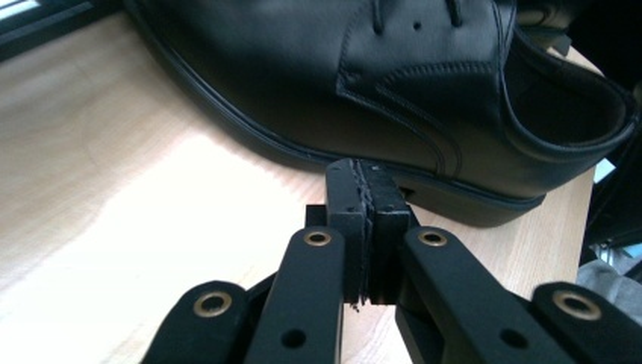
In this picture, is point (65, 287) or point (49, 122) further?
point (49, 122)

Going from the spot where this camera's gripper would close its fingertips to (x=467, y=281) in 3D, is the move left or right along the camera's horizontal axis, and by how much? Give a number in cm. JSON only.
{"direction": "right", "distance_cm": 1.7}

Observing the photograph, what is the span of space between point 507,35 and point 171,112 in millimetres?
174

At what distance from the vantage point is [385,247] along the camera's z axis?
8.3 cm

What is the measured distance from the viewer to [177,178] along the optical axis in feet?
0.563

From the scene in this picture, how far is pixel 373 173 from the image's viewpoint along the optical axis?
0.330ft

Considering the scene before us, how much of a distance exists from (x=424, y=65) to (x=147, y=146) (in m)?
0.145

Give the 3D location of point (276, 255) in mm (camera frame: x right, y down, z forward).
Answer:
(-24, 38, 172)

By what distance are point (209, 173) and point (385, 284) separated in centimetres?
12.5

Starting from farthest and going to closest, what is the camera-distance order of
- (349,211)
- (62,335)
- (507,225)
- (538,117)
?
(507,225) > (538,117) > (62,335) > (349,211)

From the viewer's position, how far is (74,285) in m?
0.137

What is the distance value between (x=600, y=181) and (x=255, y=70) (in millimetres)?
342

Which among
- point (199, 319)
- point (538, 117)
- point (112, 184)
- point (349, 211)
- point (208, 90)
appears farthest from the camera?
point (538, 117)

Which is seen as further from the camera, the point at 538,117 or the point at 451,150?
the point at 538,117

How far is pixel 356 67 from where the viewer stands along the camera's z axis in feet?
0.509

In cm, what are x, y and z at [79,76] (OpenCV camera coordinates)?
(-13.1, -5.7, 17.7)

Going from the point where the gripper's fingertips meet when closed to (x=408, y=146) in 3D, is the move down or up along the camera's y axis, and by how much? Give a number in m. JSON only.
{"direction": "up", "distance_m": 0.021}

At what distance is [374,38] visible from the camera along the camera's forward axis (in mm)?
153

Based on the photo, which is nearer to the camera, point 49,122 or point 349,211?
point 349,211

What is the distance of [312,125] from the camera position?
0.573 feet

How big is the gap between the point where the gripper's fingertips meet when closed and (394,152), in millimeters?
75

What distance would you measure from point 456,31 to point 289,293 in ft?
0.462

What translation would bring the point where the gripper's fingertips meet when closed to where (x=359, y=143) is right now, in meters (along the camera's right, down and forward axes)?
(0.011, -0.023, 0.066)

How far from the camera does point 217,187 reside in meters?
0.177

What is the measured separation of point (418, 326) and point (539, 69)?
0.190 meters

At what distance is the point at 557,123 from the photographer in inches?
7.78

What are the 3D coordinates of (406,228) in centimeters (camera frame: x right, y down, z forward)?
(2.1, 1.1, 8.1)
